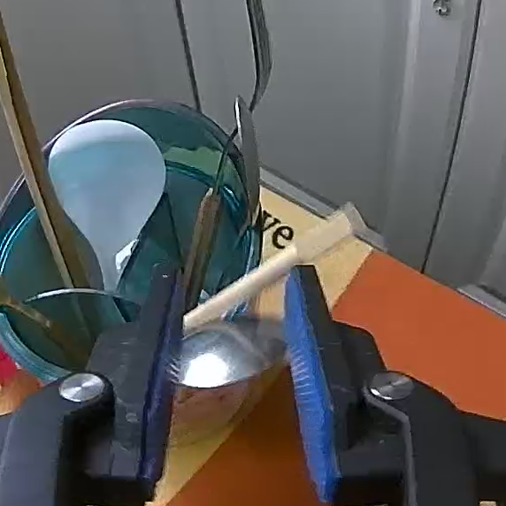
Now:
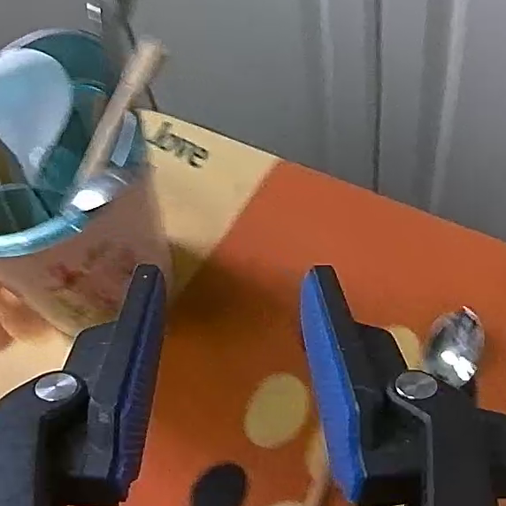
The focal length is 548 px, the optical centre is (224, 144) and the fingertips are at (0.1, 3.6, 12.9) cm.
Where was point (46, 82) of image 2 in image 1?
[136, 162]
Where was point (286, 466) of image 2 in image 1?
out of view
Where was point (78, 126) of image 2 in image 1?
[166, 212]
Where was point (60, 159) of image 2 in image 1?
[145, 256]
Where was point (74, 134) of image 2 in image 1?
[162, 223]
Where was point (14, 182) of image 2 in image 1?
[90, 285]
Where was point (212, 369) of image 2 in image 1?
[291, 494]
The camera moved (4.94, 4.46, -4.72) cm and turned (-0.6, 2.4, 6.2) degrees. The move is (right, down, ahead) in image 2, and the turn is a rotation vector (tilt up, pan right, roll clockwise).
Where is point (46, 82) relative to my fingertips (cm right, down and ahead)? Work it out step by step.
Same point in image 1: (136, 162)
Lens distortion: small
Corrected for the turn = (136, 162) rotated by (0.6, -2.4, -6.2) degrees = (115, 167)
Disparity in y = 167 - 82 = 85 px
Pixels from centre = 167 - 144 = 23 px
Depth = (focal length * move down - pixels from centre * move ahead) / disparity = (548 * 4.46 - 23 * (-4.72)) / 85 = (2444.08 - (-108.56)) / 85 = 2552.64 / 85 = 30.0 cm
Right of the camera ~ -10.2 cm
Down from the camera ~ -3.5 cm
Offset = (right, down, depth) - fingertips = (-10.2, -3.5, 30.0) - (0.1, 3.6, 12.9) = (-10.3, -7.1, 17.1) cm
Between the fingers? no
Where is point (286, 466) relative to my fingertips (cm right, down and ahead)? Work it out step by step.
Same point in image 1: out of view, so can't triangulate
Depth ~ 23.9 cm
Right of the camera ~ 3.1 cm
Down from the camera ~ 16.1 cm
Offset = (right, down, depth) - fingertips = (3.1, 16.1, 23.9) - (0.1, 3.6, 12.9) = (3.0, 12.5, 11.0) cm
Between the fingers? no
